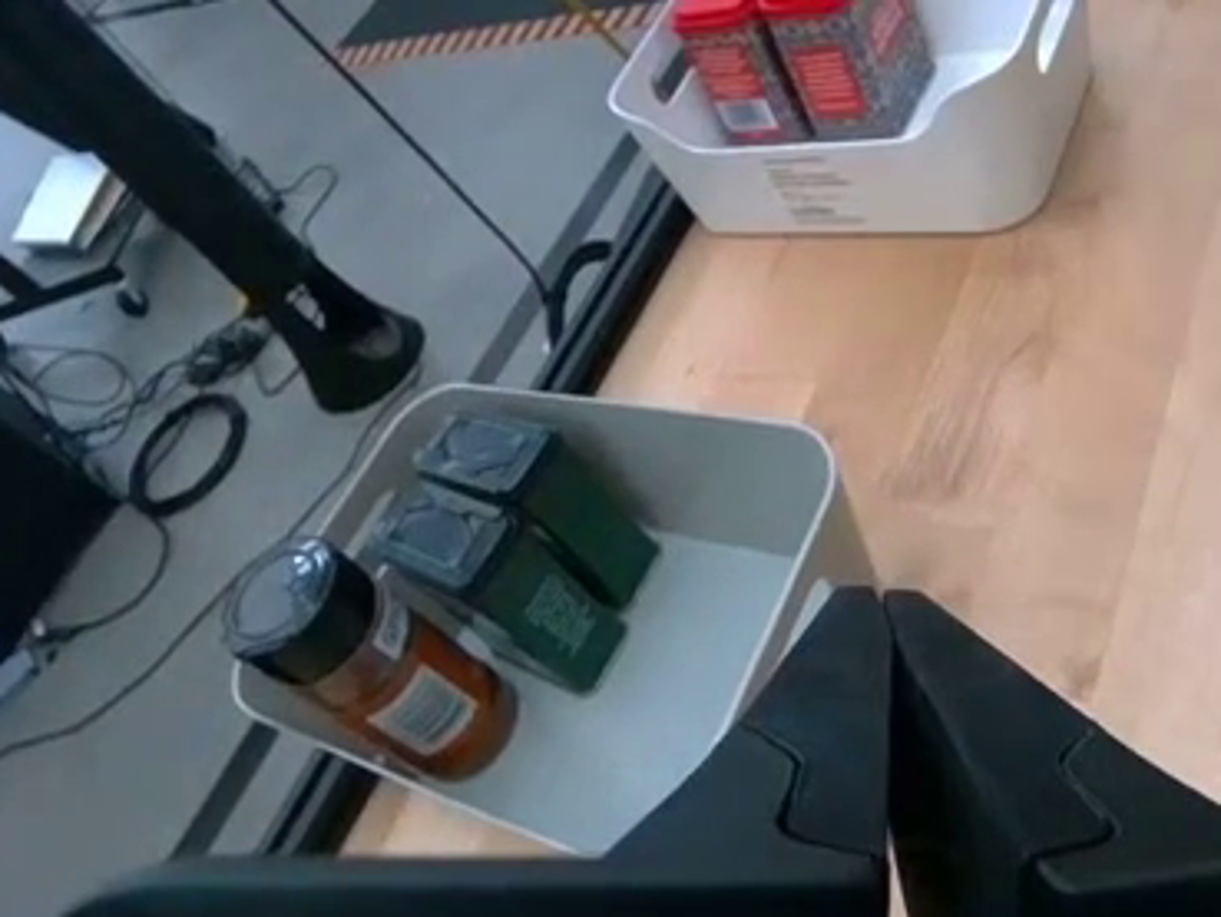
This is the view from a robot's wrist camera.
Question: Imagine wiping the image blank with a sideways stroke beginning at the left border. Does the jar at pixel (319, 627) vanish ahead of the centre point?
A) yes
B) no
Answer: A

Question: If you stood where the camera is, facing the same way, which way, left or right, would you turn your head to look straight at the jar?
A) right
B) left
Answer: B

